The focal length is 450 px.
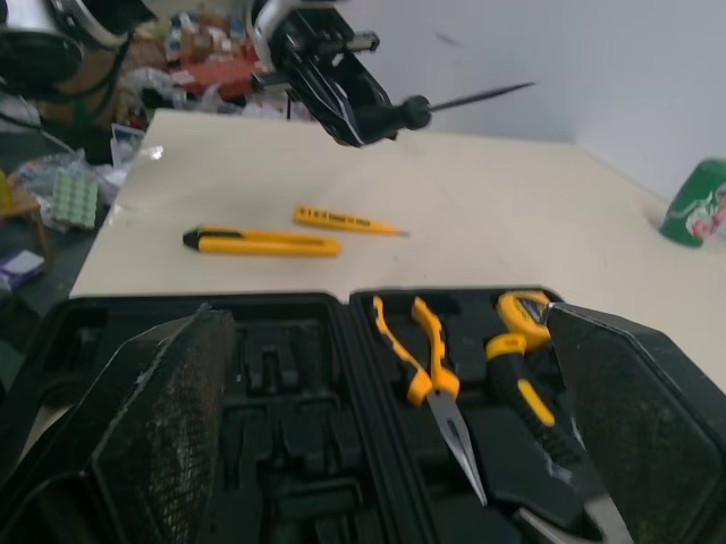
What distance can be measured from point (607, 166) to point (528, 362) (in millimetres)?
659

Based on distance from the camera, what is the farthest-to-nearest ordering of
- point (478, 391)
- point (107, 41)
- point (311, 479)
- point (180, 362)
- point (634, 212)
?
point (634, 212) > point (107, 41) > point (478, 391) > point (311, 479) > point (180, 362)

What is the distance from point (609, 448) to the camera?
0.246 ft

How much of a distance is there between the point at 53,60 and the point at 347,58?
0.229m

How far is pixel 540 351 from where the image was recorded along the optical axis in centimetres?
33.2

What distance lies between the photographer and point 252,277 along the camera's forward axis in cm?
39.8

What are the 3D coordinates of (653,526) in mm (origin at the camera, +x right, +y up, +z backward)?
(43, -38, -65)

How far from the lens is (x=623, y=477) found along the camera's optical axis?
0.234 feet

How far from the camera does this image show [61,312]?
0.289 m

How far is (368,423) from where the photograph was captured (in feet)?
0.832

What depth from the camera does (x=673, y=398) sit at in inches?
2.40

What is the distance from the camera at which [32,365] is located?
252 millimetres

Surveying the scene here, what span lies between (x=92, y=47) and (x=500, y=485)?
0.431 meters

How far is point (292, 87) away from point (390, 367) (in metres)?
0.204

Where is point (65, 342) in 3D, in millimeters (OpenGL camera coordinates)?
(-189, -47, -281)

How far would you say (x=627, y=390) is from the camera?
7.0 centimetres

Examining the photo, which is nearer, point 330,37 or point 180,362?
point 180,362

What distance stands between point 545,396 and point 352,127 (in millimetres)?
215

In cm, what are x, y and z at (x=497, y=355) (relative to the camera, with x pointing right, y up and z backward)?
(9.4, -6.1, -31.5)

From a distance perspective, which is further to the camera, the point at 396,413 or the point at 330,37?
the point at 330,37

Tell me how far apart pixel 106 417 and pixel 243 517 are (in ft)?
0.591

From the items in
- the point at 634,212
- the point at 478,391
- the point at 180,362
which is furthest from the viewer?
the point at 634,212
